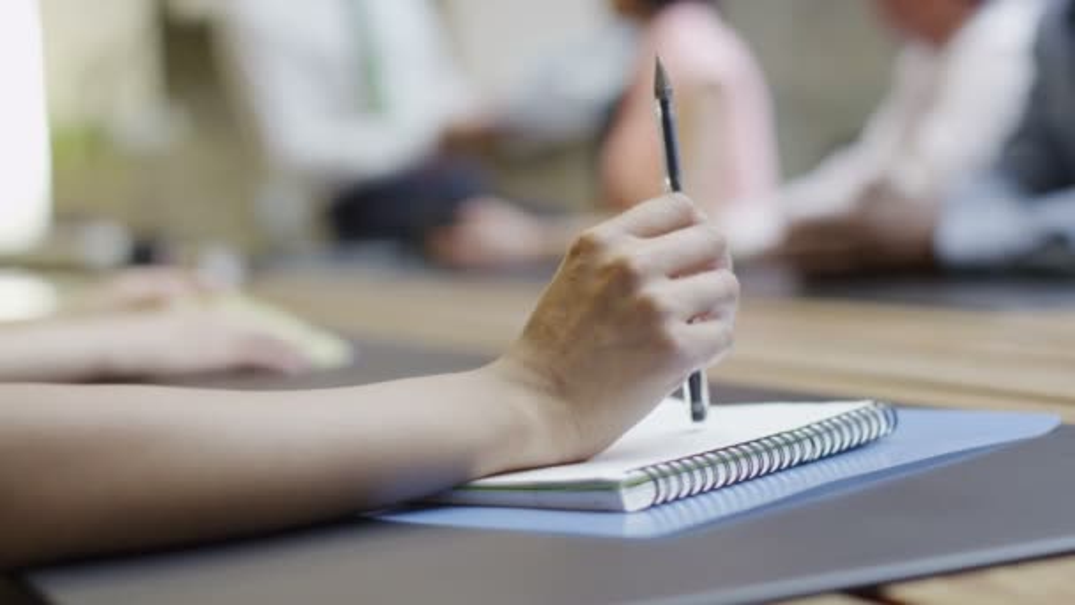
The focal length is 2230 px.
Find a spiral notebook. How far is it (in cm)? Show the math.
Pixel: (686, 457)
Edge pixels: (435, 499), (895, 411)
Size in the image = sqrt((895 - 435)^2 + (499 - 411)^2) = 468 px
True size: about 17.4 cm
Depth = focal length * true size / size in the image = 2230 * 17.4 / 468 = 82.9 cm
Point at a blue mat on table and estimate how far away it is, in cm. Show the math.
Pixel: (775, 489)
Edge pixels: (377, 515), (1056, 425)
Size in the image = sqrt((1056 - 377)^2 + (515 - 425)^2) = 685 px
True size: about 25.5 cm
Depth = focal length * true size / size in the image = 2230 * 25.5 / 685 = 83.0 cm
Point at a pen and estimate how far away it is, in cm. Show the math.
Pixel: (674, 184)
Edge pixels: (660, 57), (699, 421)
Size in the image = sqrt((699 - 660)^2 + (421 - 57)^2) = 366 px
True size: about 14.2 cm
Depth = focal length * true size / size in the image = 2230 * 14.2 / 366 = 86.5 cm
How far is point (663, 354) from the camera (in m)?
0.83
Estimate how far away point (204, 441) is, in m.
0.77
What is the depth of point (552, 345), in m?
0.85
